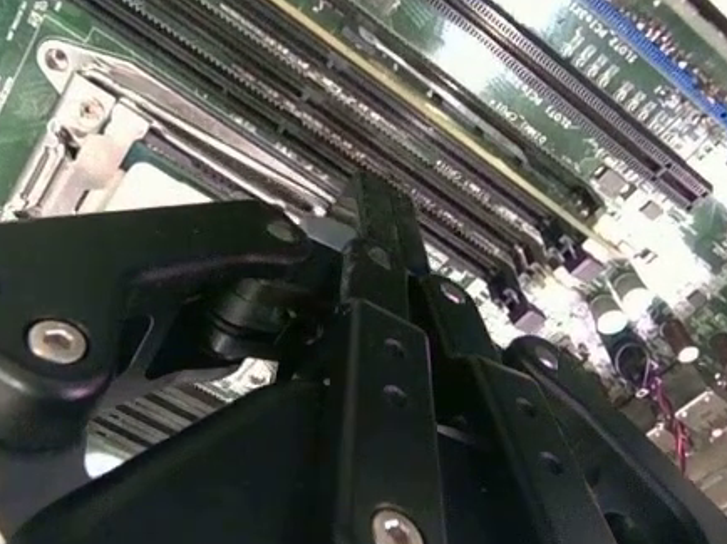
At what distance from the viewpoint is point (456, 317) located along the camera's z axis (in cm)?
12.0

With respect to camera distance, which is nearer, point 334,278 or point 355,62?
point 334,278

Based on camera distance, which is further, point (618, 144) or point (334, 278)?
point (618, 144)

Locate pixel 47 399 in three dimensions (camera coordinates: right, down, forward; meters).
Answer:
(-0.031, 0.013, 0.065)

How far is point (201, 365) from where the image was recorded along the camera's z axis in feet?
0.34

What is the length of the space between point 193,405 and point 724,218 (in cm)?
16.8

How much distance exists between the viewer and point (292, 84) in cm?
15.8

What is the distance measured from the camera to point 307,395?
8.6 cm

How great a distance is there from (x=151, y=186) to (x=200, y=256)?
0.08 m

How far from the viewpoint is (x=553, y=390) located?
112 millimetres

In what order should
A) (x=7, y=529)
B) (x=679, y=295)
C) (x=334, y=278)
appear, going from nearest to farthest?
(x=7, y=529) < (x=334, y=278) < (x=679, y=295)

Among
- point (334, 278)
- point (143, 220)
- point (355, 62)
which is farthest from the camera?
point (355, 62)

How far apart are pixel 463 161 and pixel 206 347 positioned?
0.09m

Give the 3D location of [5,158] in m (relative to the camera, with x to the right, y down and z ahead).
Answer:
(-0.095, -0.030, 0.170)

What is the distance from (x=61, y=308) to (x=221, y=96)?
98 millimetres

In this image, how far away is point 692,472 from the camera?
0.675ft

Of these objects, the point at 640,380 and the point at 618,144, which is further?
the point at 640,380

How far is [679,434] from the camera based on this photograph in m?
0.20

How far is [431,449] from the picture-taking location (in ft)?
0.26

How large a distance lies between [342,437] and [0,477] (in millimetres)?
35

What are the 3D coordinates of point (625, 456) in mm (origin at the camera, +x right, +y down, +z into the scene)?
(39, 27, 102)

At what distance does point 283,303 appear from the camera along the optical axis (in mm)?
109

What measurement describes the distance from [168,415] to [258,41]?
128mm
